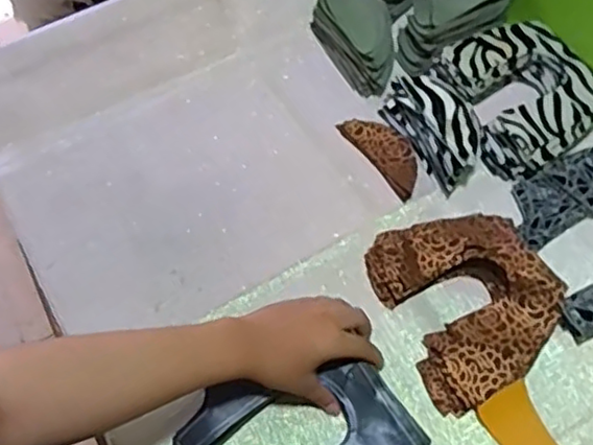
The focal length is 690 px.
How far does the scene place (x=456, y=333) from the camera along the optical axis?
62.1 centimetres

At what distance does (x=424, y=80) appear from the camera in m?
0.71

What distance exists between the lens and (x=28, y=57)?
83.0 centimetres

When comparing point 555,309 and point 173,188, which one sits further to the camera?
point 173,188

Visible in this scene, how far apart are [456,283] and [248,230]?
0.22 meters

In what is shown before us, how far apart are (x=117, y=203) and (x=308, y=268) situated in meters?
0.22

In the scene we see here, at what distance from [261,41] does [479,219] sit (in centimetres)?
35.0

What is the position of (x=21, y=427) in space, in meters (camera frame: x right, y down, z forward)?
(-0.169, 0.126, 0.426)

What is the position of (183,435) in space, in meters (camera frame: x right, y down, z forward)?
(-0.096, 0.181, 0.589)

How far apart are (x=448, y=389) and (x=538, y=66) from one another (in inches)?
14.93

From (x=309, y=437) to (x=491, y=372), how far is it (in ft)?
0.56

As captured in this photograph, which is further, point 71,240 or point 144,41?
point 144,41

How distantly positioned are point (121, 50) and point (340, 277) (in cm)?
39.3

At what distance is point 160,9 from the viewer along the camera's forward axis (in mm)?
861

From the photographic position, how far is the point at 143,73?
81.7cm

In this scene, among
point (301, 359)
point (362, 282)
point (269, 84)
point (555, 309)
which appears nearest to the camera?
point (301, 359)

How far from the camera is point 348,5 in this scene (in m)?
0.77

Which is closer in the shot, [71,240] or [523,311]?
[523,311]

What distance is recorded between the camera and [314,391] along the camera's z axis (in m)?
0.59

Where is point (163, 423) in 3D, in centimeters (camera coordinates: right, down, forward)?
(-11.9, 18.0, 61.8)

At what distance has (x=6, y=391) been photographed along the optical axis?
420 mm

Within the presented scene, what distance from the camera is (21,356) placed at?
0.44 m

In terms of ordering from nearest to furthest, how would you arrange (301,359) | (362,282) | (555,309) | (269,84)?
(301,359)
(555,309)
(362,282)
(269,84)
